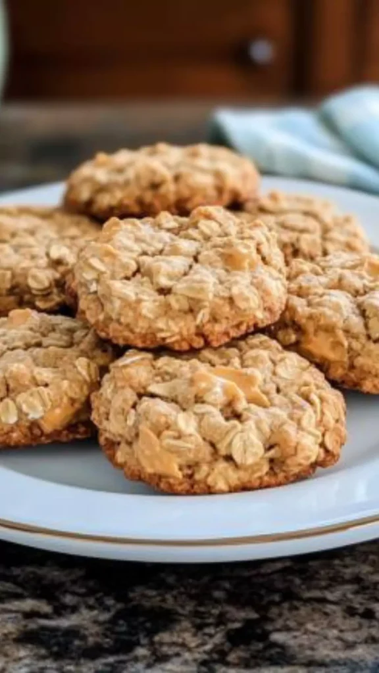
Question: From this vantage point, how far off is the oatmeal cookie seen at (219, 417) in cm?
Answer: About 49.3 centimeters

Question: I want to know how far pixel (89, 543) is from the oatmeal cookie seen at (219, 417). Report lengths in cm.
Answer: About 5.0 centimeters

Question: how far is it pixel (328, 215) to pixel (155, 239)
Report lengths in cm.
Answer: About 10.4 centimeters

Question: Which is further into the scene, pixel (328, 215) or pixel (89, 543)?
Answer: Pixel (328, 215)

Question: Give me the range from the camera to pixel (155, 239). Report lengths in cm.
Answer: About 54.0 centimeters

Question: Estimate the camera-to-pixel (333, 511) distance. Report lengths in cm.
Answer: About 48.0 centimeters

